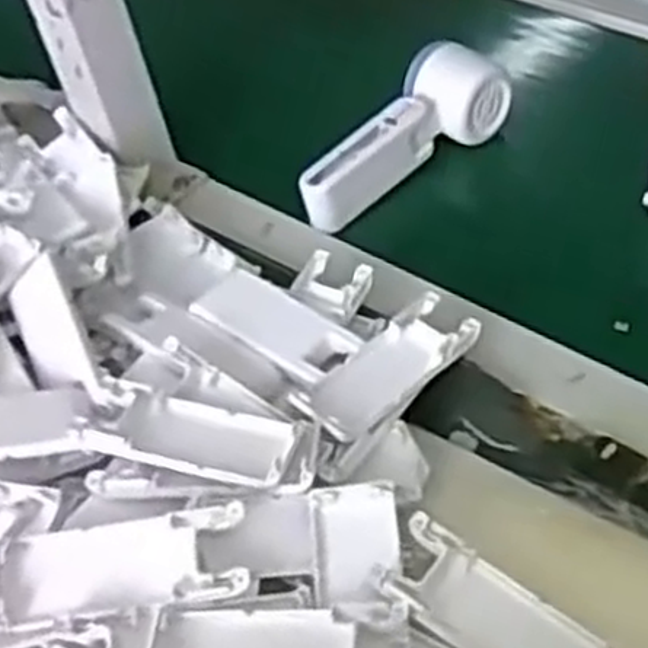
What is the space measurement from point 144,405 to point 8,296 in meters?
0.12

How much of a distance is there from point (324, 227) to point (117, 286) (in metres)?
0.14

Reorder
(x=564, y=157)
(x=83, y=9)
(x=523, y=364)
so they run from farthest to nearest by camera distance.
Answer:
(x=564, y=157) → (x=83, y=9) → (x=523, y=364)

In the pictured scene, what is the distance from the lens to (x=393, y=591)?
463 millimetres

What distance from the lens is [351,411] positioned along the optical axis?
0.54 metres

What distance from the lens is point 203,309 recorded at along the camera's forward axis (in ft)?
1.96

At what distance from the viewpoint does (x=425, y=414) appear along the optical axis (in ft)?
1.85

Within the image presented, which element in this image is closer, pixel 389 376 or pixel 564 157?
pixel 389 376

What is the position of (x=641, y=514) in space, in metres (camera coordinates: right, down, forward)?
(0.150, 0.090, 0.501)

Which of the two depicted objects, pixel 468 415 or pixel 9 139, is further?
pixel 9 139

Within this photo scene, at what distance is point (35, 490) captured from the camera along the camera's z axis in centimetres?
52.1

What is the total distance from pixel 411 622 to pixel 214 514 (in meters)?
0.10

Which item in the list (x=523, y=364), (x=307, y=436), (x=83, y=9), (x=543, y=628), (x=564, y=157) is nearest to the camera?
(x=543, y=628)

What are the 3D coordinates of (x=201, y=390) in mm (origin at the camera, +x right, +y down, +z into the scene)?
(-60, 33, 554)

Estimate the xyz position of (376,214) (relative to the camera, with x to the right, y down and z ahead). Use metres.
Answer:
(0.036, -0.073, 0.725)

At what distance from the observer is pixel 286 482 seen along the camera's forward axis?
1.652ft

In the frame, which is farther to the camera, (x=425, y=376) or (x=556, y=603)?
(x=425, y=376)

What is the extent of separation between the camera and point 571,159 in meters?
0.72

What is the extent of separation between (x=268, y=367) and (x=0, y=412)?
0.432ft

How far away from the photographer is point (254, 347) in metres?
0.58

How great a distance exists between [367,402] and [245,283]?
0.10 meters

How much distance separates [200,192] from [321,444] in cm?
26.0

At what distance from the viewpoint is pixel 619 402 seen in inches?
21.93
